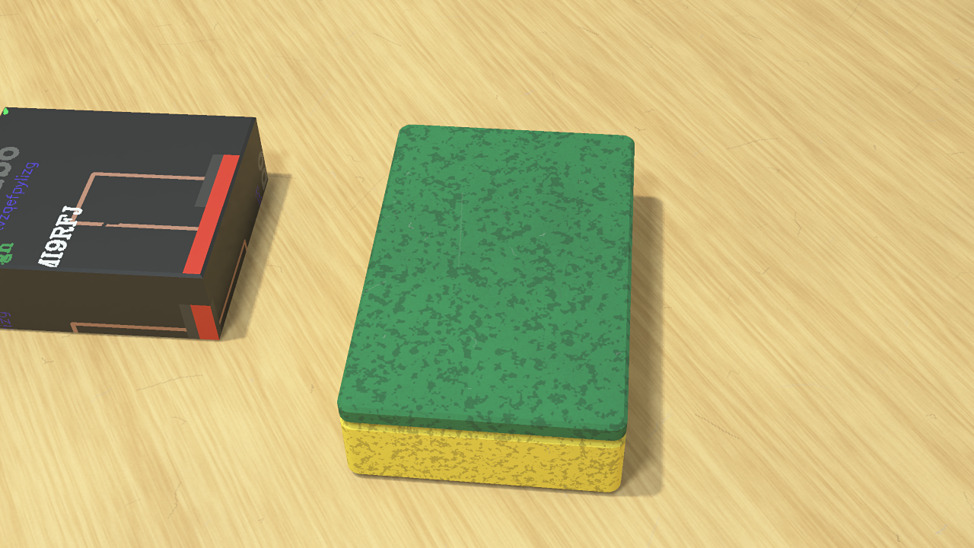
### What's the range from the camera to the box @ (125,220) (inches)? Return JSON.
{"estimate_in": 13.5}

### Compute the depth of the spot at pixel (418,235) in camera coordinates. [inches] Return JSON.
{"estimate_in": 13.2}

### At what distance from the camera does the sponge @ (496,311) appear (inches)? Return JSON.
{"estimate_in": 12.4}

### Which is at a greater distance from the camera, the spot at pixel (37,103) or the spot at pixel (794,419)? Return JSON.
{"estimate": "spot at pixel (37,103)"}

### i need the depth for the spot at pixel (430,372)
[inches] Return JSON.
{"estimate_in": 11.9}

### Say how far the box @ (125,220) is from the spot at pixel (498,310). [inches] Return JSON.
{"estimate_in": 4.4}

